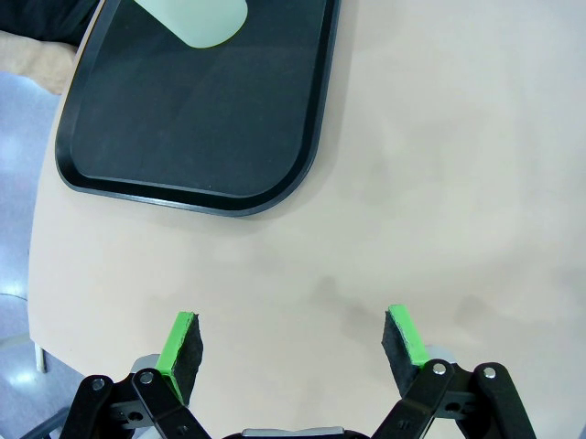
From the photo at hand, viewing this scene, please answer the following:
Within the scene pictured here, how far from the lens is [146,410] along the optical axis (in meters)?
0.076

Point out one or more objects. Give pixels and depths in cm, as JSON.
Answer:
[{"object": "tray", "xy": [182, 118], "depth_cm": 25.0}]

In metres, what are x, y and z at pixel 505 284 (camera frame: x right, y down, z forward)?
(0.150, 0.042, 0.197)

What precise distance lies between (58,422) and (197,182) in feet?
5.826

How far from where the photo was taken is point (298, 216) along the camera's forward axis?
230 millimetres

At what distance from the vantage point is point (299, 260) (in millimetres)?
227

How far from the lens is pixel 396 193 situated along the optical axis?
217 mm

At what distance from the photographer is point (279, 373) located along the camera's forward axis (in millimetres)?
226

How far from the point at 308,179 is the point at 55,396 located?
78.78 inches

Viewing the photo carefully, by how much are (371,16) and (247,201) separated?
179mm

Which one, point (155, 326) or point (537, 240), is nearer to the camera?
point (537, 240)

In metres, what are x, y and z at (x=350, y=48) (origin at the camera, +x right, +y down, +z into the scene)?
(0.044, -0.135, 0.228)

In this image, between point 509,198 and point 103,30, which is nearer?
point 509,198

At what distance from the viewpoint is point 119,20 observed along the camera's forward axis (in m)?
0.275

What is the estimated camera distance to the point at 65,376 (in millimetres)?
1312

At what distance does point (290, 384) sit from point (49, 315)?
0.265m

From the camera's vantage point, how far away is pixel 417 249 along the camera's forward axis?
212 mm

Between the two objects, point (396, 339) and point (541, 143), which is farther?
point (541, 143)
